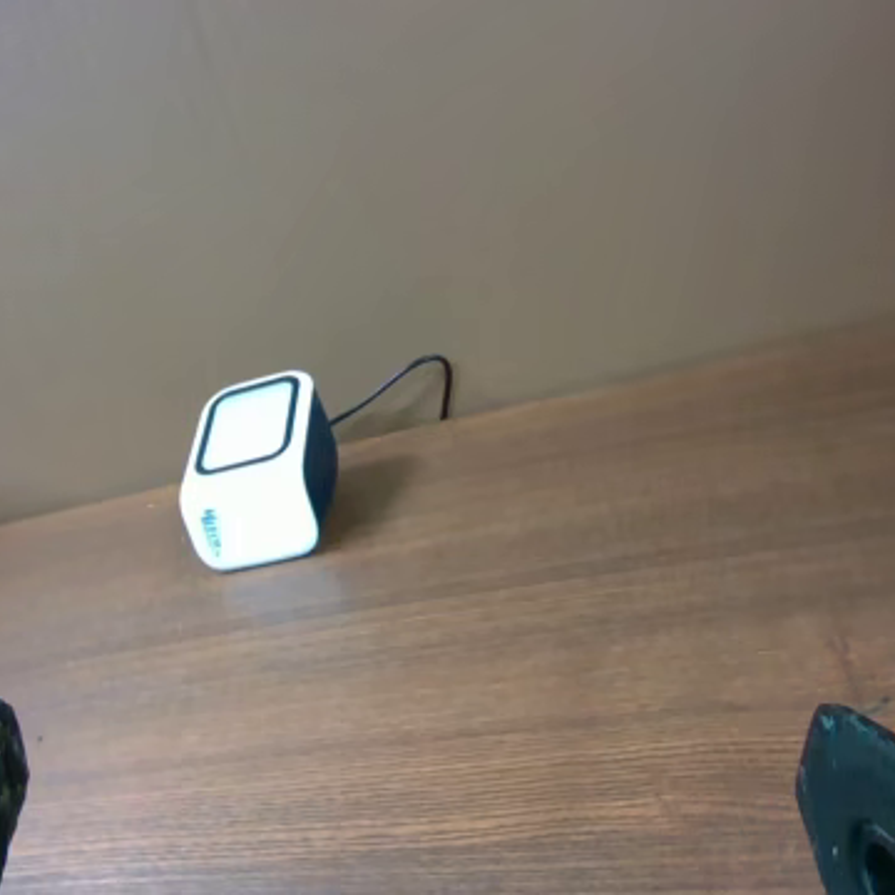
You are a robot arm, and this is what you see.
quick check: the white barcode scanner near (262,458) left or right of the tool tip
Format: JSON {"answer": "left"}
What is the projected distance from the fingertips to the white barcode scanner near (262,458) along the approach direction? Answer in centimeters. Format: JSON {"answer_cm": 40}
